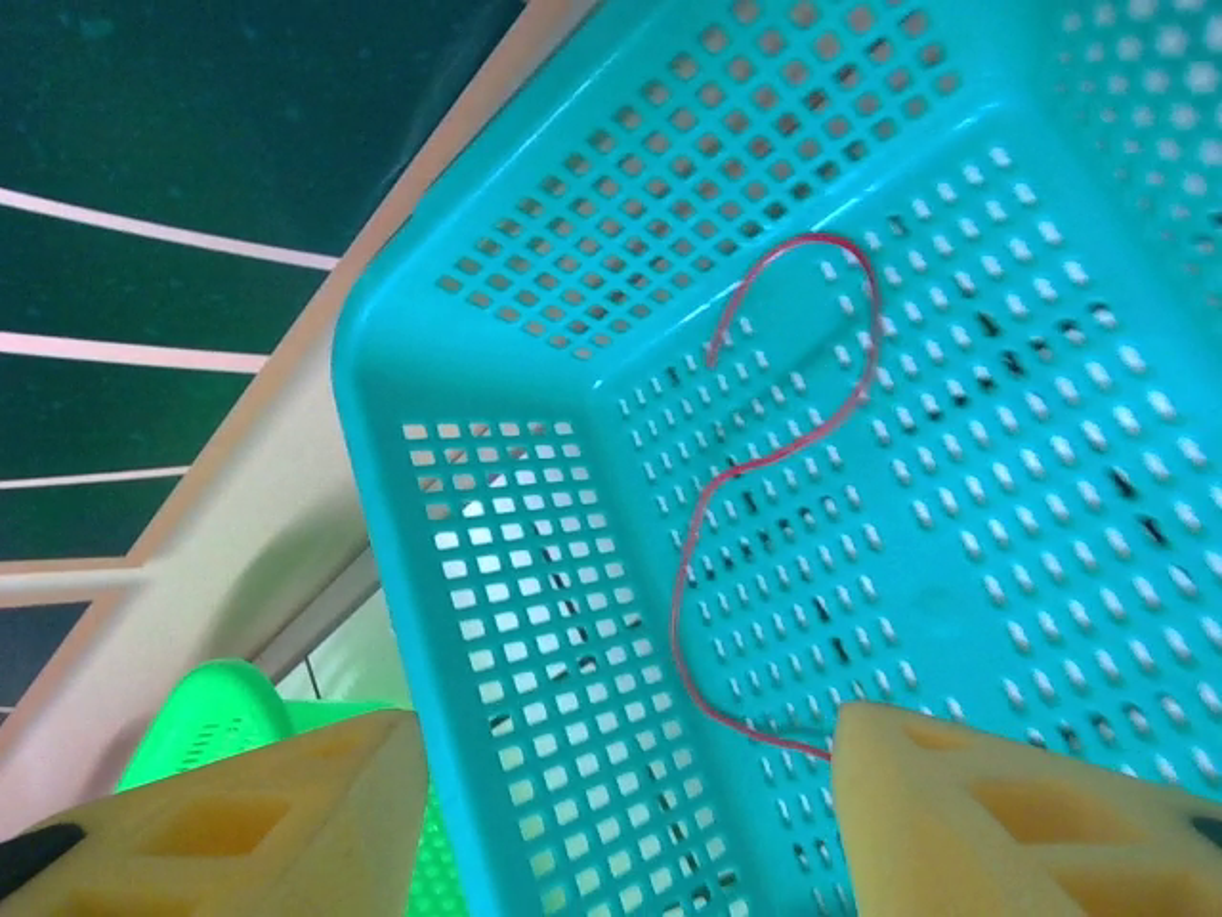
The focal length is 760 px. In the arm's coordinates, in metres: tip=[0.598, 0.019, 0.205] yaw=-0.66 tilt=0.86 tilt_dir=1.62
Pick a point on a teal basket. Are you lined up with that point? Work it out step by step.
Teal basket: at (990, 554)
Spot straight below the gripper: (975, 637)
Offset right in the picture ≈ 0.007 m
Offset up in the picture ≈ 0.026 m
Picture right, in the arm's axes = (cos(yaw), sin(yaw)) = (cos(-0.66), sin(-0.66)) = (0.790, -0.613)
Picture up, in the arm's axes = (-sin(yaw), cos(yaw)) = (0.613, 0.790)
Move = offset right * picture right + offset up * picture up = 0.007 * (0.790, -0.613) + 0.026 * (0.613, 0.790) = (0.021, 0.016) m
Goal = tip + move = (0.598, 0.019) + (0.021, 0.016) = (0.619, 0.035) m
Distance to move = sqrt(0.021^2 + 0.016^2) = 0.026 m
Lined up (within 0.02 m)? 0.026 >= 0.02, so no
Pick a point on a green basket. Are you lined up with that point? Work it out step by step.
Green basket: at (222, 711)
Spot straight below the gripper: (975, 637)
Offset right in the picture ≈ -0.309 m
Offset up in the picture ≈ -0.037 m
Picture right, in the arm's axes = (cos(yaw), sin(yaw)) = (cos(-0.66), sin(-0.66)) = (0.790, -0.613)
Picture up, in the arm's axes = (-sin(yaw), cos(yaw)) = (0.613, 0.790)
Move = offset right * picture right + offset up * picture up = -0.309 * (0.790, -0.613) + (-0.037) * (0.613, 0.790) = (-0.267, 0.160) m
Goal = tip + move = (0.598, 0.019) + (-0.267, 0.160) = (0.331, 0.179) m
Distance to move = sqrt((-0.267)^2 + 0.160^2) = 0.311 m
Lined up (within 0.02 m)? 0.311 >= 0.02, so no
